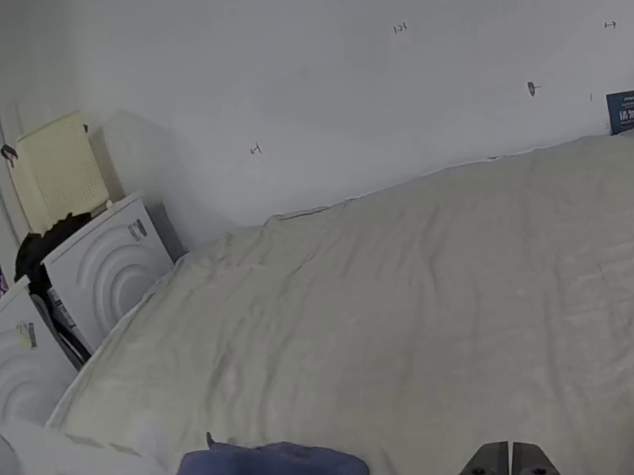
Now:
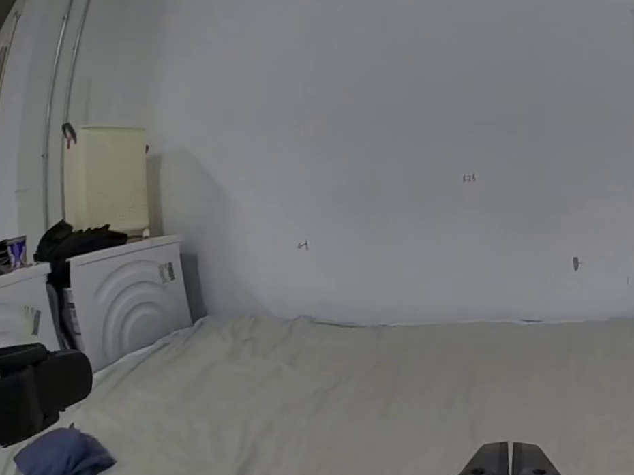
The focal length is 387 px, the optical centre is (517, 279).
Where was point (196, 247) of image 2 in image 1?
[159, 193]
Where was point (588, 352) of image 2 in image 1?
[554, 170]
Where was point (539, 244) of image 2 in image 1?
[488, 77]
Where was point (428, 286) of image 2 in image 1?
[385, 148]
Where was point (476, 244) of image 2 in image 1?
[423, 92]
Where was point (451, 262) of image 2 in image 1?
[402, 117]
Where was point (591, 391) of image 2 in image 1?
[557, 203]
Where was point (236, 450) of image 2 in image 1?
[214, 354]
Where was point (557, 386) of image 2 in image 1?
[520, 206]
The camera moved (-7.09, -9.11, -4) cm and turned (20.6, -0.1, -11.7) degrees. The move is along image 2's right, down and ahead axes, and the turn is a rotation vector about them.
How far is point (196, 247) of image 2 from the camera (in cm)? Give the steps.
Match in image 1: (159, 193)
Lens distortion: too large to triangulate
Estimated depth ≈ 131.2 cm
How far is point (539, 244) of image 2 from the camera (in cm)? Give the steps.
Match in image 1: (488, 77)
Lens distortion: too large to triangulate
Estimated depth ≈ 124.2 cm
